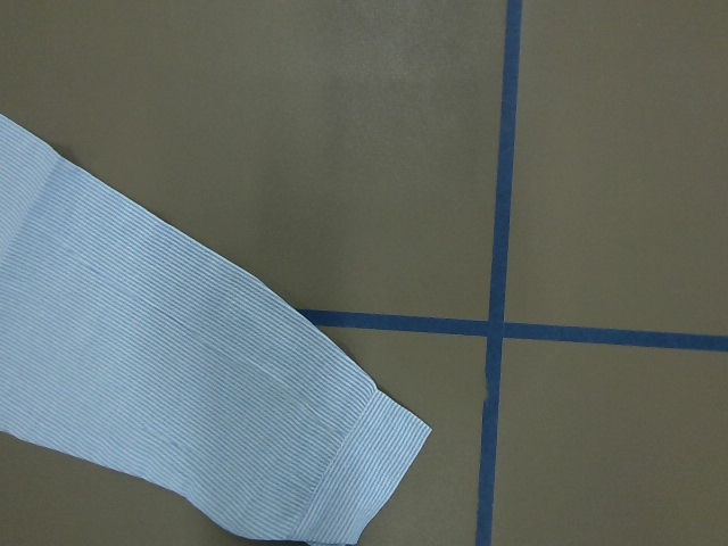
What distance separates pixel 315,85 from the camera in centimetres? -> 34.8 cm
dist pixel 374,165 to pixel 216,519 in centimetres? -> 24.8 cm
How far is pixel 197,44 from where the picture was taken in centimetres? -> 35.1 cm
